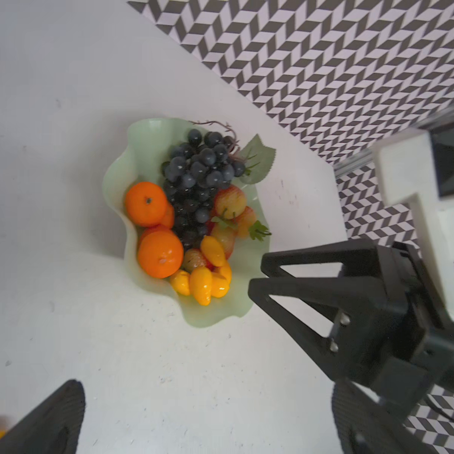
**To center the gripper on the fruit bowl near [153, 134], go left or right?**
left

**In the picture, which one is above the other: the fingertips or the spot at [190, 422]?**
the fingertips

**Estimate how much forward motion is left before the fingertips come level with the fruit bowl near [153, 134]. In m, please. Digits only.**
0.239

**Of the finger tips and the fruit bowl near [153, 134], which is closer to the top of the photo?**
the fruit bowl near [153, 134]

